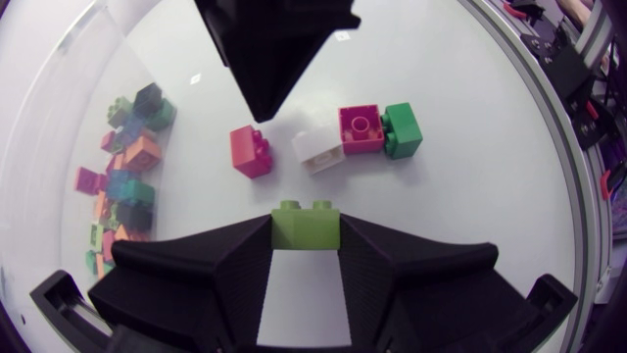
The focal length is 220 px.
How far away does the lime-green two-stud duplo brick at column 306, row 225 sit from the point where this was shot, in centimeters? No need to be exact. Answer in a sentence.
The estimated depth of the lime-green two-stud duplo brick at column 306, row 225 from the camera is 10 centimeters.
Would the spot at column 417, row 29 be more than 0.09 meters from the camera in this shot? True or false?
true
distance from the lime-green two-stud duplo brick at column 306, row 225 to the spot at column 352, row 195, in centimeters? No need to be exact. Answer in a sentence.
As the crow flies, the lime-green two-stud duplo brick at column 306, row 225 to the spot at column 352, row 195 is 8 centimeters.
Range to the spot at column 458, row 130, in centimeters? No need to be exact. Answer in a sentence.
Seen from the camera, the spot at column 458, row 130 lies at a depth of 16 centimeters.
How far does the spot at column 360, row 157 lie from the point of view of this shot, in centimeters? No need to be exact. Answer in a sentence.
Along the camera's viewing axis, the spot at column 360, row 157 is 17 centimeters out.
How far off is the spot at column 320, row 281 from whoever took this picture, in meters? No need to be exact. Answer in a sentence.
The spot at column 320, row 281 lies at roughly 0.15 meters from the camera.
